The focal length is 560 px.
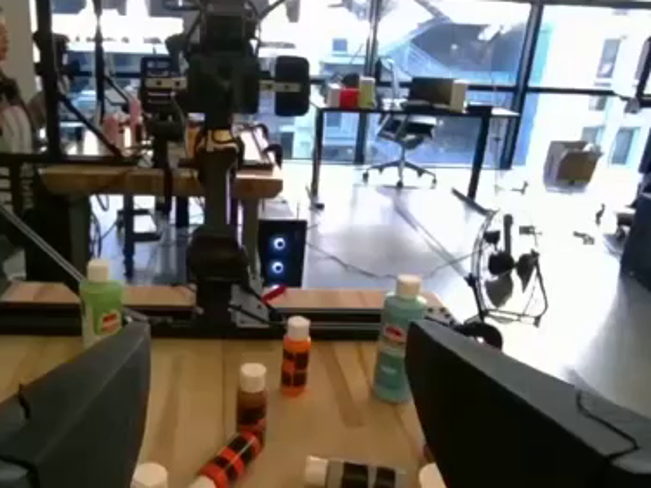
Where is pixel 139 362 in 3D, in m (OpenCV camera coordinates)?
(-0.030, 0.019, 0.088)

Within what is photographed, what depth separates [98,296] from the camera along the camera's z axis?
643 millimetres

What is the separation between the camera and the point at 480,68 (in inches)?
190.80

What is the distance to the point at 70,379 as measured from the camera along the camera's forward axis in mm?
74

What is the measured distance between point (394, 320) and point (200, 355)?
281mm

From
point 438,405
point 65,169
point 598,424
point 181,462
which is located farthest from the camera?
point 65,169

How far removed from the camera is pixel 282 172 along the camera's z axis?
1867 mm

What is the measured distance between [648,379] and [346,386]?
2.27 metres

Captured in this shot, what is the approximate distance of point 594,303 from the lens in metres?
3.26

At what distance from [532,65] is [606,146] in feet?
3.03

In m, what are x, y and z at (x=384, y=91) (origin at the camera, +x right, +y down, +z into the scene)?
(0.438, -1.194, 4.556)

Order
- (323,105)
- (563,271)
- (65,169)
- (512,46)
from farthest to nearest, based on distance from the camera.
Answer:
(512,46), (323,105), (563,271), (65,169)

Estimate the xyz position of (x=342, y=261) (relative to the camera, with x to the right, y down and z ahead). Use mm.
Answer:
(88, 104, 3434)

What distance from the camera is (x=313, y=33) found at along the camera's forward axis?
4.58 meters

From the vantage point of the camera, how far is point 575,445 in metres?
0.07

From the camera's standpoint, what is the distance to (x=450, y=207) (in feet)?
15.31

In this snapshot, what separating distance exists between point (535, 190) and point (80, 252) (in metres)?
4.30

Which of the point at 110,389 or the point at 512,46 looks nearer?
the point at 110,389

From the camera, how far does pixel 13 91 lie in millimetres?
1891

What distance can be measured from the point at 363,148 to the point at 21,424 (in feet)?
16.07

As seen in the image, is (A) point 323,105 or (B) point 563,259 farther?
(A) point 323,105

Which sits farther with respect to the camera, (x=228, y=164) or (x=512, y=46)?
(x=512, y=46)

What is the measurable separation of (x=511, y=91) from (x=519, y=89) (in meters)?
0.07
